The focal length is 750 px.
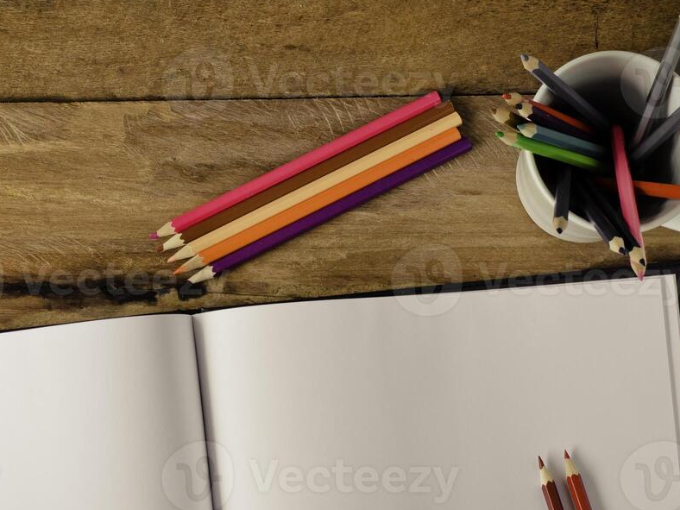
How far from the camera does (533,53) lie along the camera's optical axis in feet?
2.09

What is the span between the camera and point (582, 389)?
593 millimetres

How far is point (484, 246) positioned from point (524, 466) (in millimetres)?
172

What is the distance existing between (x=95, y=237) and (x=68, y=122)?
10cm

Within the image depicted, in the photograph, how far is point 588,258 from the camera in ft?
2.01

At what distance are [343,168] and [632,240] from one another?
21 cm

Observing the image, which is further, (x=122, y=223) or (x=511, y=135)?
(x=122, y=223)

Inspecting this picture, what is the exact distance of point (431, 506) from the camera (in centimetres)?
56

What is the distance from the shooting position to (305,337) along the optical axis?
554mm

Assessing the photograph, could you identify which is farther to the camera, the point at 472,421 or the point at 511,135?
the point at 472,421

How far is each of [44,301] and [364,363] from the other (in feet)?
0.83

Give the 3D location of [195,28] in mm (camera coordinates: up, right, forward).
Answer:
(181, -117, 607)

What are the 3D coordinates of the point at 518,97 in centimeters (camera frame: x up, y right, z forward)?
(9, 10, 47)

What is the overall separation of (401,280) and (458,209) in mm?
74

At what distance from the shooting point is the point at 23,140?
58cm

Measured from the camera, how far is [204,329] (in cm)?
55

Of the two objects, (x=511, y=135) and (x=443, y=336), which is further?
(x=443, y=336)

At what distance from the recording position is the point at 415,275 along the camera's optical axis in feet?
1.96

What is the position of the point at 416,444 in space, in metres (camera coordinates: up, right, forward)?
(-0.14, 0.06, 0.57)

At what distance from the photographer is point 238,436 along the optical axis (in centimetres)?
54

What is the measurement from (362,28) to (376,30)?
0.01 m
